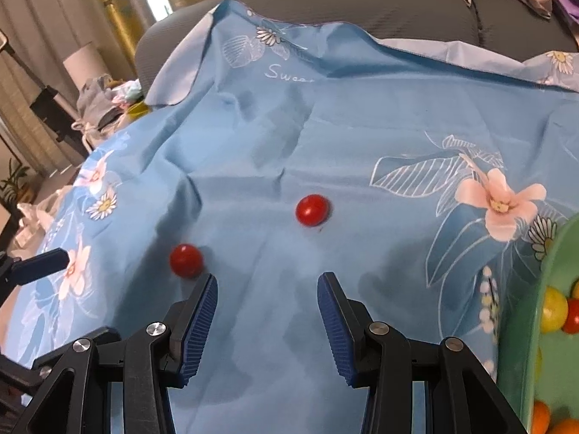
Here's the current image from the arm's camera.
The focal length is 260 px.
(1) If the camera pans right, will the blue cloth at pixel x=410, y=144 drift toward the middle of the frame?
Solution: yes
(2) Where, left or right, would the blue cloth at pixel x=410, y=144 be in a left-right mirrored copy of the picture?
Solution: left
